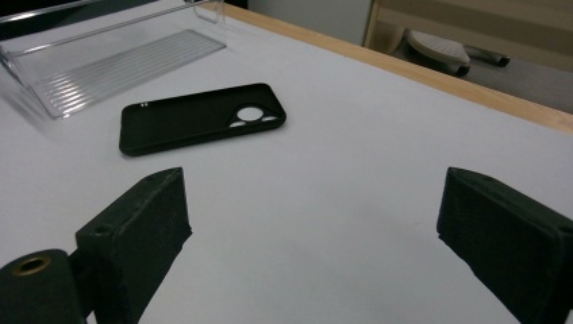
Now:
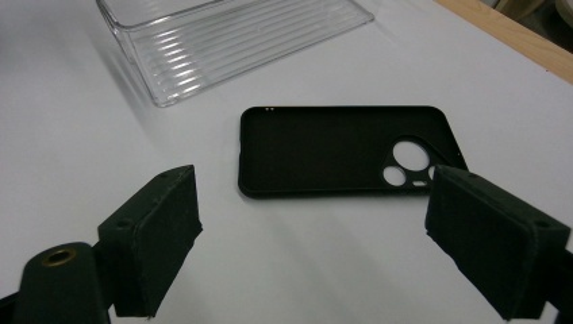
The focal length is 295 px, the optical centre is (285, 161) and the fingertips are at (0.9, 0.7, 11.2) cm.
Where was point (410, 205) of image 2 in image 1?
[248, 139]
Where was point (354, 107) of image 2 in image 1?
[207, 92]
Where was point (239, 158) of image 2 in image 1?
[120, 135]
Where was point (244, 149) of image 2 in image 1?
[124, 129]
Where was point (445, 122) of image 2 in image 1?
[271, 91]
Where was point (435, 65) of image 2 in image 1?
[269, 64]
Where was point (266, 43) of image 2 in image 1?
[143, 70]
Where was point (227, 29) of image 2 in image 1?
[112, 66]
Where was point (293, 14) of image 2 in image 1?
[164, 51]
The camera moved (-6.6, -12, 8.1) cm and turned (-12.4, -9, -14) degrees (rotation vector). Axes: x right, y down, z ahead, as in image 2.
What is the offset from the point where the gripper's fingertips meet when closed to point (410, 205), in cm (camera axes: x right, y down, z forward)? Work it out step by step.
In image 1: (248, 139)
Lens distortion: small
With the camera's turn undone = (248, 139) rotated by (12.4, 9, 14) degrees = (308, 71)
Shift in y = 71 - 205 = -134 px
Pixels from centre = 71 - 161 = -90 px
Depth = (focal length × move down - pixels from centre × move ahead) / shift = (295 × (-12) - (-90) × 8.1) / (-134) = (-3540 - (-729)) / (-134) = -2811 / (-134) = 21.0 cm
Right of the camera = (x - centre x) × depth / focal length = (410 - 285) × 21.0 / 295 = 8.9 cm
Down from the camera = (y - centre y) × depth / focal length = (205 - 161) × 21.0 / 295 = 3.1 cm
From the fingertips = (right, down, depth) - fingertips = (8.9, 3.1, 21.0) - (0.9, 0.7, 11.2) = (8.0, 2.4, 9.8) cm
Between the fingers? no
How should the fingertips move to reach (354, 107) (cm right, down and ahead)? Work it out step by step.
In image 1: (207, 92)
Lens distortion: small
With the camera's turn undone = (207, 92) rotated by (12.4, 9, 14) degrees = (278, 10)
Shift in y = 10 - 107 = -97 px
Pixels from centre = 10 - 161 = -151 px
Depth = (focal length × move down - pixels from centre × move ahead) / shift = (295 × (-12) - (-151) × 8.1) / (-97) = (-3540 - (-1223.1)) / (-97) = -2316.9 / (-97) = 23.9 cm
Right of the camera = (x - centre x) × depth / focal length = (354 - 285) × 23.9 / 295 = 5.6 cm
Down from the camera = (y - centre y) × depth / focal length = (107 - 161) × 23.9 / 295 = -4.4 cm
From the fingertips = (right, down, depth) - fingertips = (5.6, -4.4, 23.9) - (0.9, 0.7, 11.2) = (4.7, -5.1, 12.7) cm
Between the fingers? no
